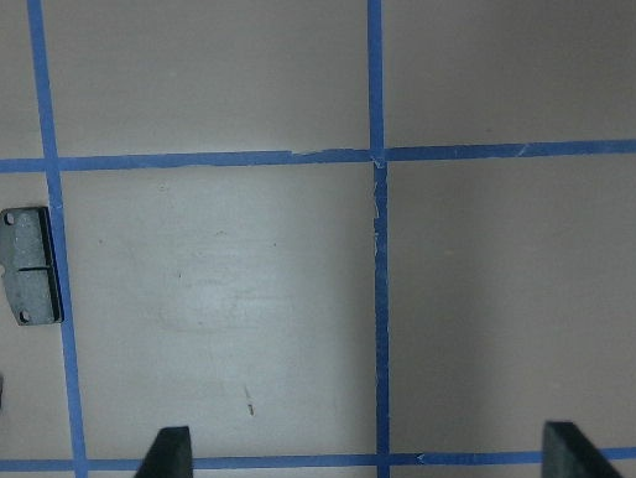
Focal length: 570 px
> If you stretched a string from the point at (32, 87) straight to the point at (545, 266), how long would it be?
approximately 39.8 cm
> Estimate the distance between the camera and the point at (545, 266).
approximately 42.9 cm
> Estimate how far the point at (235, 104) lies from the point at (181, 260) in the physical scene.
approximately 12.3 cm
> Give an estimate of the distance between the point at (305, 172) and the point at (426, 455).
approximately 24.1 cm
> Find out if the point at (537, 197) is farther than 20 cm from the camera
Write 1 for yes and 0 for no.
1
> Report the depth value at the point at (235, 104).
approximately 41.3 cm
